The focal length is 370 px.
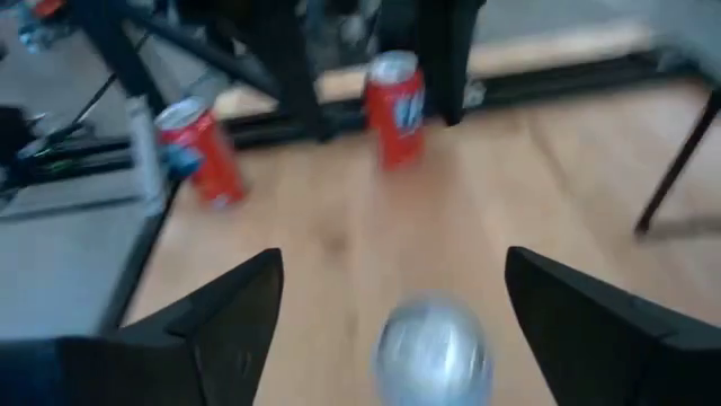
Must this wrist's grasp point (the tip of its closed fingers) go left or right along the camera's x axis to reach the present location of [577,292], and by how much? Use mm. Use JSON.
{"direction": "right", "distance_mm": 35}

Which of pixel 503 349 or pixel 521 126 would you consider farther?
pixel 521 126

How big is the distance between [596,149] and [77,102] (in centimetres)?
298.8

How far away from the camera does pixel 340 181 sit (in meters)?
0.446

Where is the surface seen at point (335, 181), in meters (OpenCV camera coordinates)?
(-0.031, -0.028, 0.448)

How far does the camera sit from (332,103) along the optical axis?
520mm

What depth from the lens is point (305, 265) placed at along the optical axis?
365mm

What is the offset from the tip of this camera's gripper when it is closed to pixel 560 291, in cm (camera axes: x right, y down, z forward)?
(3.4, 0.1, -2.8)

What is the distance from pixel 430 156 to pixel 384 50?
0.447 ft

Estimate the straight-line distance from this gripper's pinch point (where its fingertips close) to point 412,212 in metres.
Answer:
0.290

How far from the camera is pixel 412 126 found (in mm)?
402

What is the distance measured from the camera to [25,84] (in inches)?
107.83

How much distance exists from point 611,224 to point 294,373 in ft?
1.051

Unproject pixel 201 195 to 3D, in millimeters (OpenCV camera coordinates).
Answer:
(-185, -10, 425)

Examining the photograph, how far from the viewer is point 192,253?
1.305 ft

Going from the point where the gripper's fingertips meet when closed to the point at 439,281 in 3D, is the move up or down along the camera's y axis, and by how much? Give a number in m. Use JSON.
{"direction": "down", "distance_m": 0.052}

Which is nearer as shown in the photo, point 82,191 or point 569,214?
point 569,214

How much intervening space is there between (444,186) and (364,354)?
207 mm

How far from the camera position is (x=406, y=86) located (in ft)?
1.209

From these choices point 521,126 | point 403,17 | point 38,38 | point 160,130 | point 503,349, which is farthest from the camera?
point 38,38

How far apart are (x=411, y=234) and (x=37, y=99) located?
3214 mm

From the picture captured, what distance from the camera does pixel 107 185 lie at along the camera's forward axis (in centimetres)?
49.7

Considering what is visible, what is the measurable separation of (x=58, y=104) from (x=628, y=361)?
3201 mm

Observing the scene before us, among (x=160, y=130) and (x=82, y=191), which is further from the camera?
(x=82, y=191)

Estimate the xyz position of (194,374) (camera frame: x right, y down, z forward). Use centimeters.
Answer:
(-2.7, 2.8, 6.0)

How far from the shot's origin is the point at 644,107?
46.6 centimetres

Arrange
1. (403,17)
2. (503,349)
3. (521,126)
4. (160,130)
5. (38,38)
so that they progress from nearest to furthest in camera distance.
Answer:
1. (503,349)
2. (160,130)
3. (403,17)
4. (521,126)
5. (38,38)
